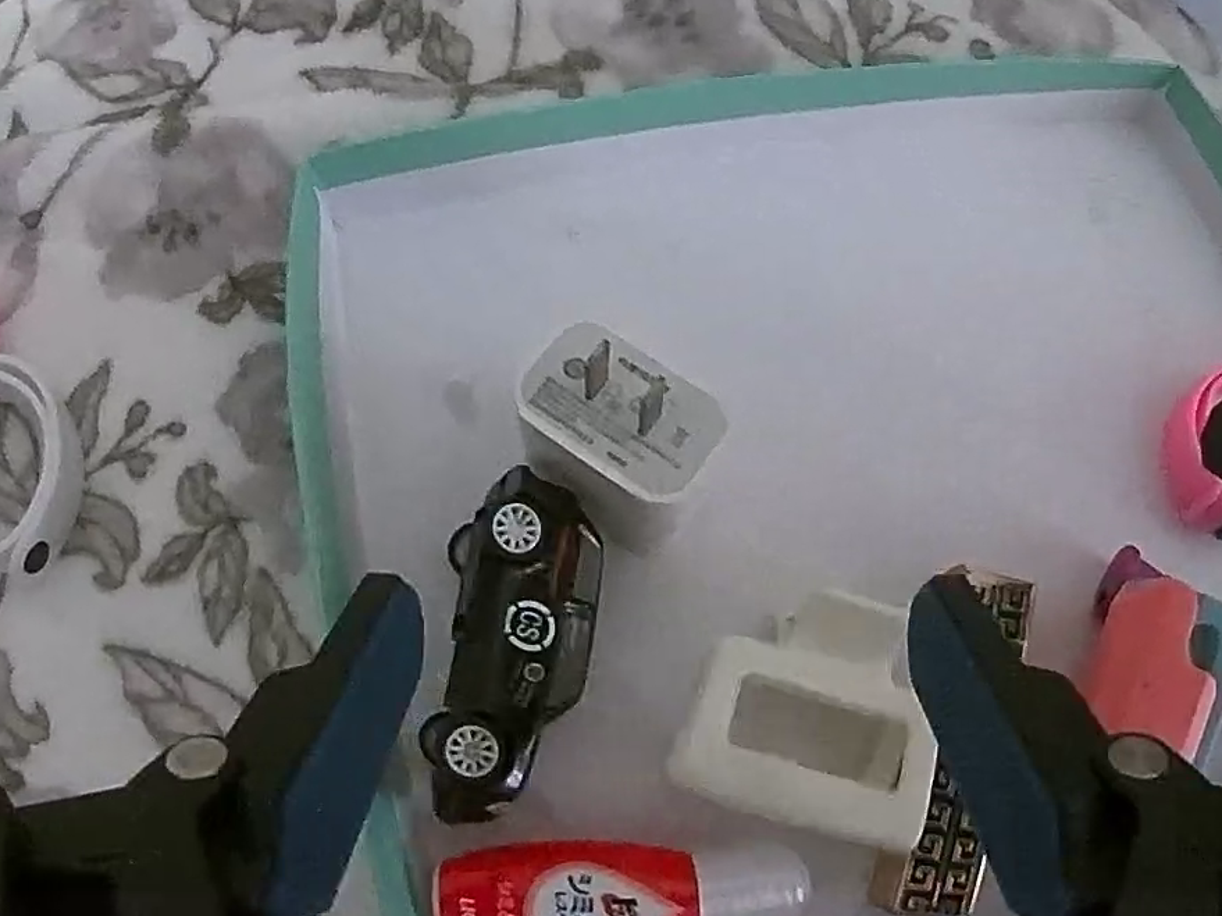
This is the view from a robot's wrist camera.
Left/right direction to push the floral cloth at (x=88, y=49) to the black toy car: right.
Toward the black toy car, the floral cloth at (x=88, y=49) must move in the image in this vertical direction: down.
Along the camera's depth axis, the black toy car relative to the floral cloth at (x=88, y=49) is closer.
